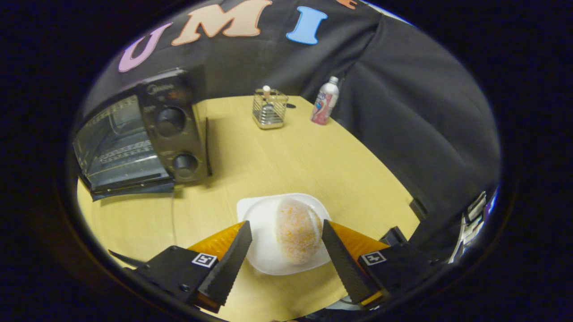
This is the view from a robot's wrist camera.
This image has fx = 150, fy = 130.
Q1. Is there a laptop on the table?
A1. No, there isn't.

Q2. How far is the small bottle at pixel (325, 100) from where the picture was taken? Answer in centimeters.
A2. 42.4 cm

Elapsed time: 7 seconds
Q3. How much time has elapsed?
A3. 7 seconds

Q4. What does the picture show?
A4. A gripper reaches toward a round bread-like item on a white plate, on a pale table with a black toaster oven, a metal basket and a bottle.

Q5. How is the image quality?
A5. It is a fisheye view with dark edges and a slightly soft image.

